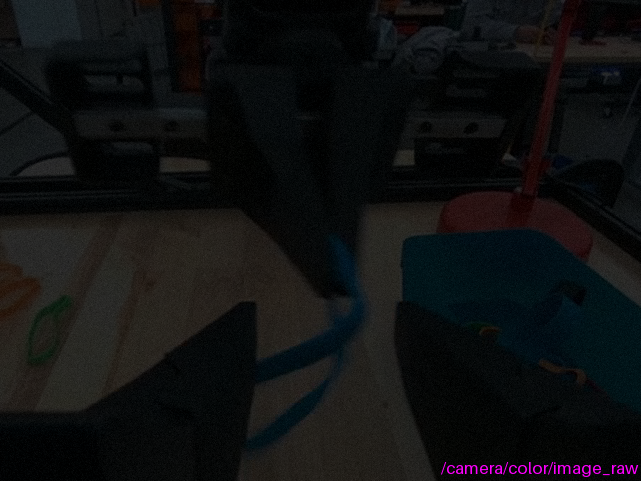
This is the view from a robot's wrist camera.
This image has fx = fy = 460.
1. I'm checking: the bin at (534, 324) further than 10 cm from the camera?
yes
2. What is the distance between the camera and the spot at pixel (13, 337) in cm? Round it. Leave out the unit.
35
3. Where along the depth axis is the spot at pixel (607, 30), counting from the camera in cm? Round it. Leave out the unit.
302
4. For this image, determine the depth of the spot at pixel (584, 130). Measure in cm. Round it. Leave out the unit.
330
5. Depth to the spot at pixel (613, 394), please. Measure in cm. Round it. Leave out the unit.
32
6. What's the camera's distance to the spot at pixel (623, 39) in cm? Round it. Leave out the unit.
261
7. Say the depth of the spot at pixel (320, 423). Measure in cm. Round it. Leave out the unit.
30
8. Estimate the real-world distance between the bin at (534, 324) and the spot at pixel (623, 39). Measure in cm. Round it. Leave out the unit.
292
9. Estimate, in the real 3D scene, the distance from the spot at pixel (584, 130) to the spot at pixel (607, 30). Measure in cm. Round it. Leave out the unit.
63
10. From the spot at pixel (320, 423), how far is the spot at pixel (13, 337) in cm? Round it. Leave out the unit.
25
